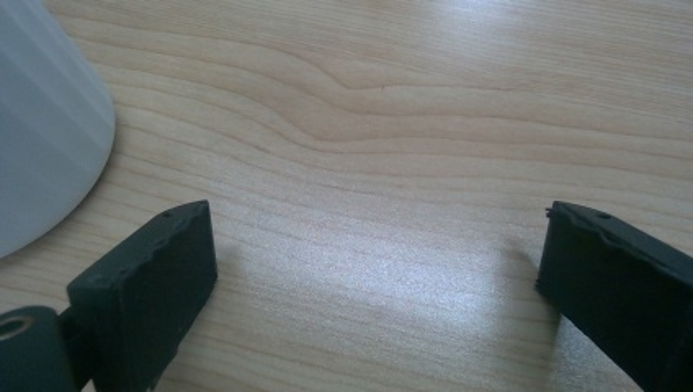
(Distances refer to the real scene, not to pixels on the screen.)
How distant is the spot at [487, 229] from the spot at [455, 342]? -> 3.4 cm.
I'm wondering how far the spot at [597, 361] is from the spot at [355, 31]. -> 13.7 cm.
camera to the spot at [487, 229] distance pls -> 10.7 cm.
